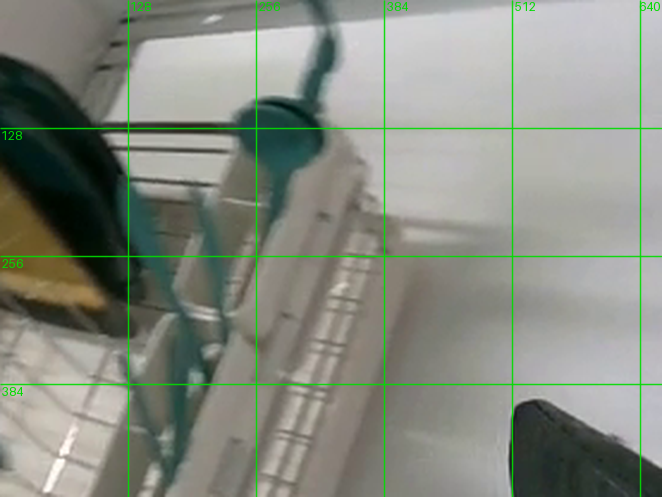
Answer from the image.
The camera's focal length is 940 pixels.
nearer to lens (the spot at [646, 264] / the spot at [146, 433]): The spot at [146, 433]
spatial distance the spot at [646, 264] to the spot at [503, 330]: 9.1 cm
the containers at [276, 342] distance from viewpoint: 48.7 cm
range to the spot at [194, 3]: 92.9 cm
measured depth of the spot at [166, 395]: 46.8 cm
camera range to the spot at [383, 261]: 58.8 cm
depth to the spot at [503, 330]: 58.1 cm
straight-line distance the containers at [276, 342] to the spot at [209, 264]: 5.4 cm
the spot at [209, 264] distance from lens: 48.4 cm
